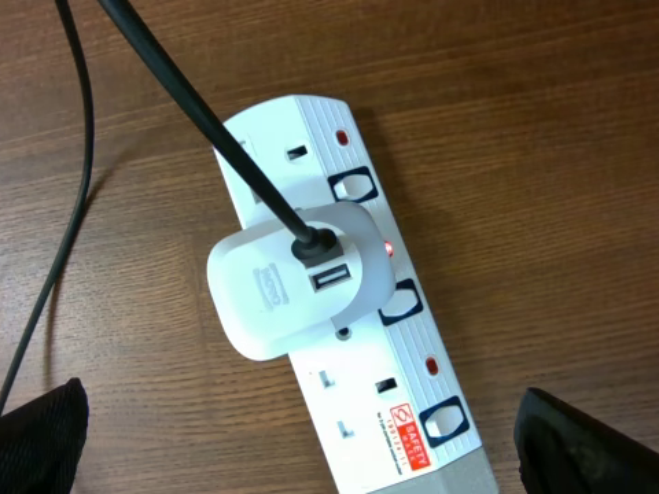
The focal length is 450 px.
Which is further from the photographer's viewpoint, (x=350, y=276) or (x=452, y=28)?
(x=452, y=28)

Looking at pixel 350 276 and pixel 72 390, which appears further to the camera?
pixel 350 276

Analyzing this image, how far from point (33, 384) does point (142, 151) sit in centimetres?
13.5

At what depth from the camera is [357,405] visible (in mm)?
191

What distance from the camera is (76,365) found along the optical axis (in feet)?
0.726

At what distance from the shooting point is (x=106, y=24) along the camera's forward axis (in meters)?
0.233

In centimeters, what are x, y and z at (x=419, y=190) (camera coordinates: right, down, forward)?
(4.4, -2.8, 22.1)

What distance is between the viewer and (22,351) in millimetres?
222

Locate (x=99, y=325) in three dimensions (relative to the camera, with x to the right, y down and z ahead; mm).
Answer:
(-119, 41, 222)

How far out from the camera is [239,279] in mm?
164

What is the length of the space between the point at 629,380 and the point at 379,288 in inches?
5.34

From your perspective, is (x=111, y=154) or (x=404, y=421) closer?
(x=404, y=421)

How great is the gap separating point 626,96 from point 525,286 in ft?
0.340

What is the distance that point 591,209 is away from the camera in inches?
8.55

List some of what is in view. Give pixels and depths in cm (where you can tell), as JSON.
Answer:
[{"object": "white power strip", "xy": [368, 386], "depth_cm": 19.1}, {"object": "rocker switch", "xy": [398, 298]}, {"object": "white adapter", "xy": [279, 288], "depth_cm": 16.1}]

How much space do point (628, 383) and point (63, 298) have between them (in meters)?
0.278

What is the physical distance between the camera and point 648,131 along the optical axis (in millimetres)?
219

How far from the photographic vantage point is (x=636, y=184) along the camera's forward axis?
0.713 feet
